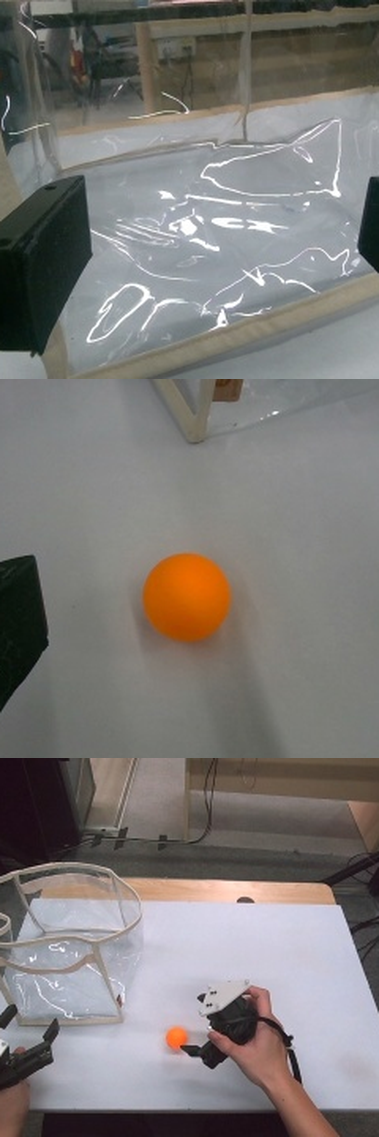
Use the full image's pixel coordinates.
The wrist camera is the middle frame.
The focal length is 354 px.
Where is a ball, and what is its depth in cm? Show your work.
Location: (187, 596)
Edge pixels: (155, 566), (217, 628)
Span in the image = √((217 − 155)² + (628 − 566)²) = 88 px
Real span ≈ 3.9 cm
Distance from the camera = focal length × real span / span in the image = 354 × 3.9 / 88 = 15.7 cm
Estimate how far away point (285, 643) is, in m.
0.175
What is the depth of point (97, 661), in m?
0.170
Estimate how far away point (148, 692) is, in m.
0.164
